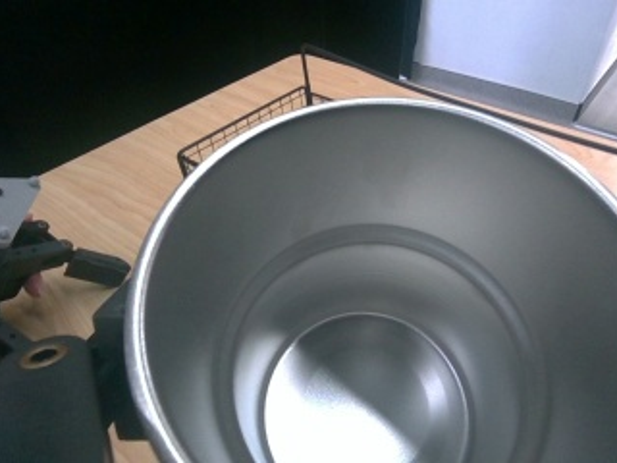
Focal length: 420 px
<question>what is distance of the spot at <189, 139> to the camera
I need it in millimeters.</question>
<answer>around 508 mm</answer>
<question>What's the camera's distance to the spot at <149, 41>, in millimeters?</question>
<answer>around 1035 mm</answer>
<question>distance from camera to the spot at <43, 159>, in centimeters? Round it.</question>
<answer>around 97 cm</answer>
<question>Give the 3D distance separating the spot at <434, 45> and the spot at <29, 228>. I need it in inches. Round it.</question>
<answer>around 78 in</answer>
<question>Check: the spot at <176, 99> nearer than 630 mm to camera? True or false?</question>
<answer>false</answer>
